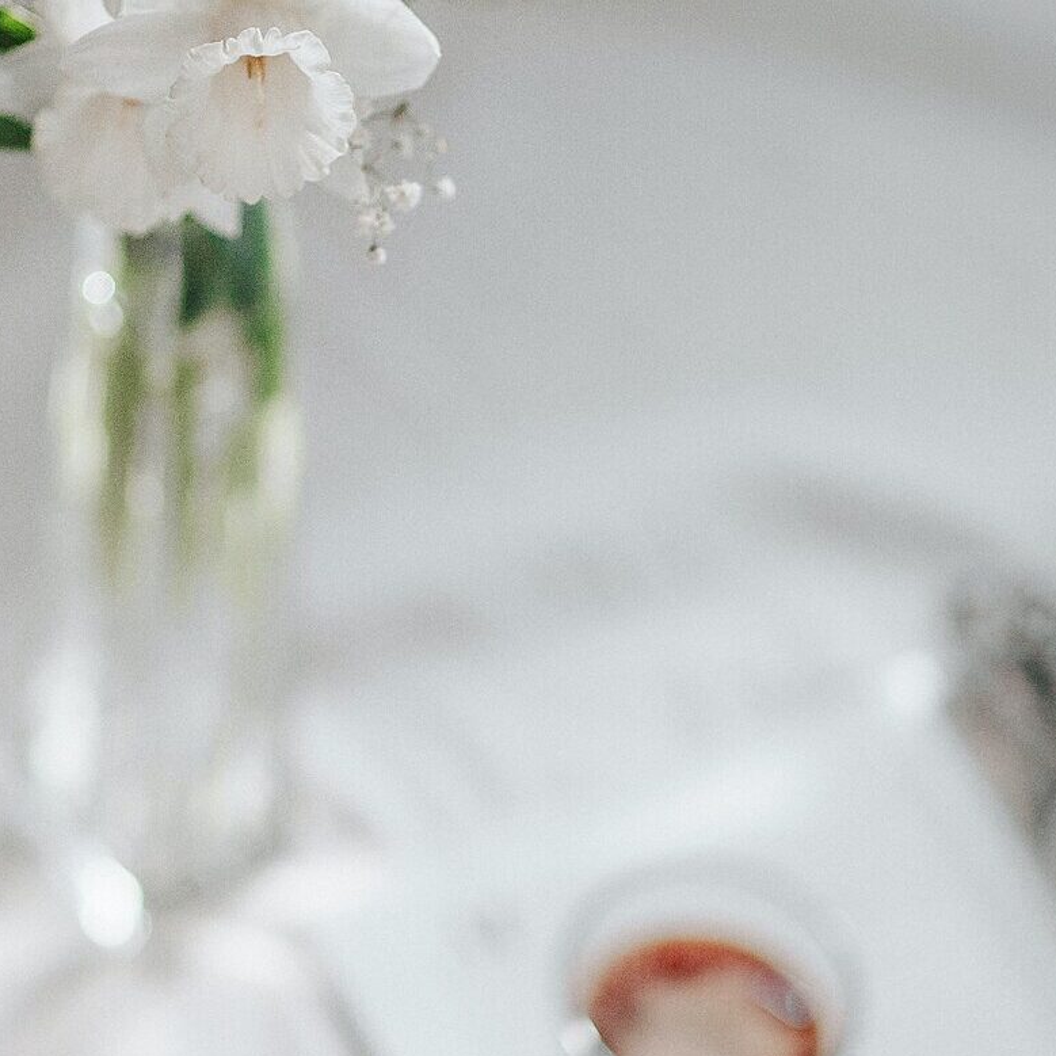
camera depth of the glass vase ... 68.9 centimetres
